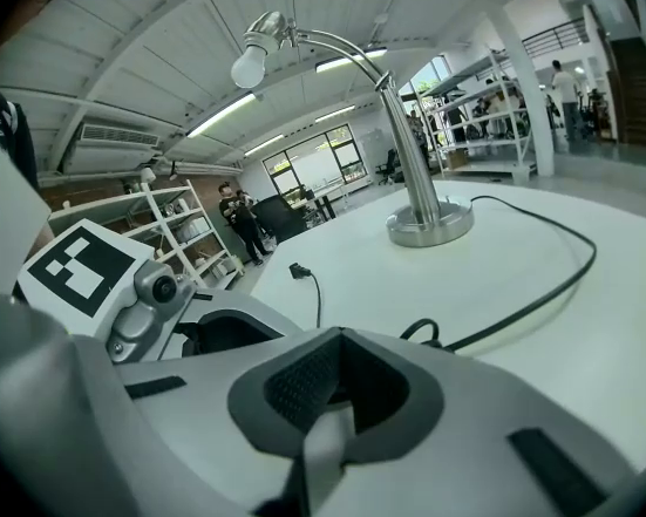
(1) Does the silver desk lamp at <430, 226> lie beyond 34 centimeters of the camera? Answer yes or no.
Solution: No.
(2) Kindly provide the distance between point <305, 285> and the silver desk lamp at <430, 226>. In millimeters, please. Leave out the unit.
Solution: 221
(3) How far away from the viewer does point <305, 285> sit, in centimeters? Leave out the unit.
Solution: 30.5
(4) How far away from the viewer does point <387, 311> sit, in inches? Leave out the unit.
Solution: 6.9
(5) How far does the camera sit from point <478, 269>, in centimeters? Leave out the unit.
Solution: 14.9
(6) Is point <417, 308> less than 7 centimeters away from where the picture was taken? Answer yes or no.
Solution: No.
